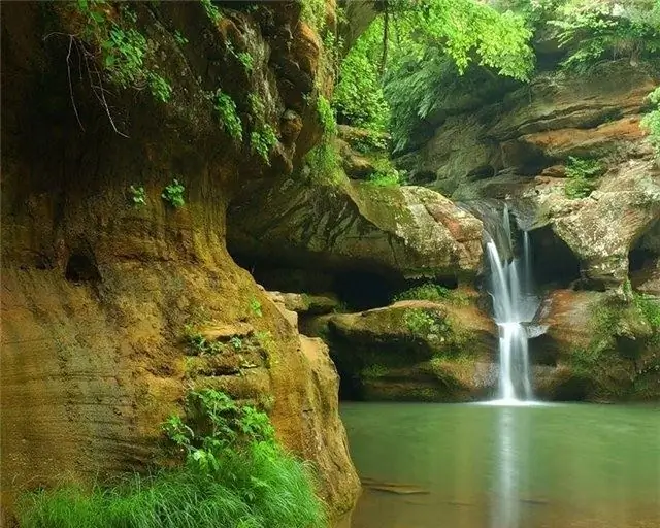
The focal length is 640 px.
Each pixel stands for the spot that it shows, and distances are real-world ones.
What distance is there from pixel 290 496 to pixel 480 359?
12.3 m

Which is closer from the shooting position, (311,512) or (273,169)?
(311,512)

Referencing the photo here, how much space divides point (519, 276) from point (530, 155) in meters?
4.75

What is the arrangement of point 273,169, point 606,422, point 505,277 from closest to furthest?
point 273,169
point 606,422
point 505,277

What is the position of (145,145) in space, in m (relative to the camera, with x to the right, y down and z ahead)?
(-1.69, -1.09, 5.90)

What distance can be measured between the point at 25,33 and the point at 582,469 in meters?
7.99

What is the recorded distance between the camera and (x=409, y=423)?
1239cm

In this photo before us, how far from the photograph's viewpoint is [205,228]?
6.72m

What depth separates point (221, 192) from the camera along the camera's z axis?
721 centimetres

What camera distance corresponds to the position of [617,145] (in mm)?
18578

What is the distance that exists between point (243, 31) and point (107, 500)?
14.7 feet

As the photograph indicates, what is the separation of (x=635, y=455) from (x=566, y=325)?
698 centimetres

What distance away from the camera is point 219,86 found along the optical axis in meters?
6.37

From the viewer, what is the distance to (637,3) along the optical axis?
717 inches

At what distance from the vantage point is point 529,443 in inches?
405

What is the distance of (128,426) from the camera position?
16.1 feet

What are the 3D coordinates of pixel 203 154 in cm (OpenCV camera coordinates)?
(-128, -111, 652)

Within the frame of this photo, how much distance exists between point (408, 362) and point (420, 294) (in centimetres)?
191

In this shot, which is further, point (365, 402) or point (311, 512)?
point (365, 402)

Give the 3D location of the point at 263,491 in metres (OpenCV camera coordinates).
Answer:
(-0.48, 1.64, 4.64)

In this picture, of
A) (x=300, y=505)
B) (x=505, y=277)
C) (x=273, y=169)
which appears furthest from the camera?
(x=505, y=277)

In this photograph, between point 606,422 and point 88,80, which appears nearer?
point 88,80

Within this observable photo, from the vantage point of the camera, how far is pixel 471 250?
657 inches
